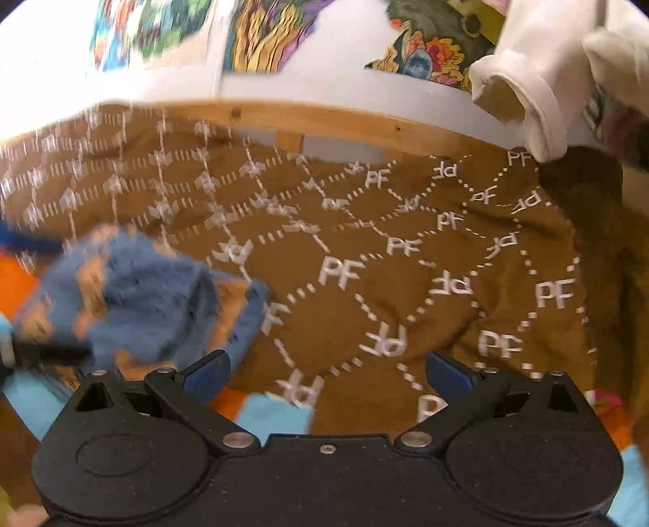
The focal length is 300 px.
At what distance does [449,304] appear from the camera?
8.30 inches

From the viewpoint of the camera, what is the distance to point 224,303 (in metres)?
0.23

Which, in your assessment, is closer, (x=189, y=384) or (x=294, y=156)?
(x=189, y=384)

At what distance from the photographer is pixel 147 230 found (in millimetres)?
318

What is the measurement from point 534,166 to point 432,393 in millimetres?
281

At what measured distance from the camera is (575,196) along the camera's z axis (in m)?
0.25

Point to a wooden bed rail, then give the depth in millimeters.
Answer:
(325, 122), 449 millimeters

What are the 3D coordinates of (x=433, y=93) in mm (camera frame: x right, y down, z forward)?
(184, -331, 439)

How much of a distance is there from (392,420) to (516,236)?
0.18m

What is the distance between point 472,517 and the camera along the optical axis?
0.111 feet

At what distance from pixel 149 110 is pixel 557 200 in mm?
655

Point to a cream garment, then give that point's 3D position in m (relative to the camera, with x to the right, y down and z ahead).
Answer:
(527, 89), at (0.153, -0.146, 0.160)

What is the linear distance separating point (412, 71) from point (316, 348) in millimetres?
494

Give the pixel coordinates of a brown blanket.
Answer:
(406,284)

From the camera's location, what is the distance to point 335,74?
460mm

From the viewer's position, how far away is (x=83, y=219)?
0.30m

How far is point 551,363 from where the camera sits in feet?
0.50

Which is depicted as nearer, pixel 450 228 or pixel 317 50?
pixel 450 228

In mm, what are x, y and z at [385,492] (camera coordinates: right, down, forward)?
(10, 37, 43)
